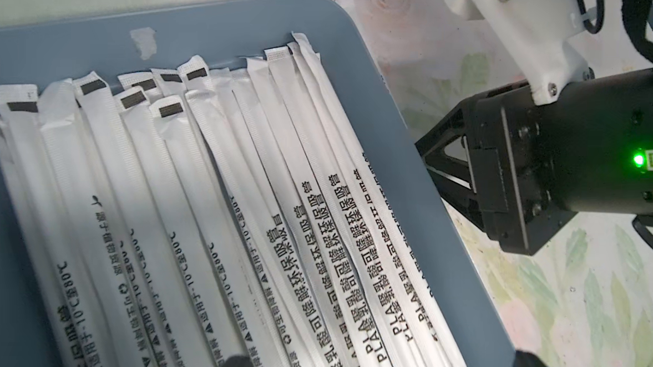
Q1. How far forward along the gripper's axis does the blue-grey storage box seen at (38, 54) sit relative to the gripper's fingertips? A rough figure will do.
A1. 9 cm in the pointing direction.

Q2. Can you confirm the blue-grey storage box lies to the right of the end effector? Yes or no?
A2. No

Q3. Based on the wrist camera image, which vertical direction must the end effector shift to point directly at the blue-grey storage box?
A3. Up.

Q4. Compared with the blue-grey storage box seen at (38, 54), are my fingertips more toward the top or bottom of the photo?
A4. The fingertips are nearer the bottom of the photo than the blue-grey storage box seen at (38, 54).

